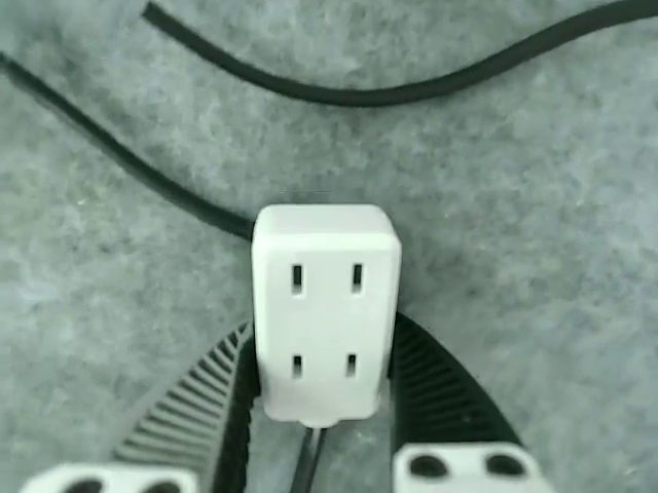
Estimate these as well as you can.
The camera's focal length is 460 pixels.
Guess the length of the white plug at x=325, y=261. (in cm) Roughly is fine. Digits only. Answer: 5
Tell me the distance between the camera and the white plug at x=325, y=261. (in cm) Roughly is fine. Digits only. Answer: 9
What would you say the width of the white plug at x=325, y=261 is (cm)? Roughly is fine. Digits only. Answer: 3
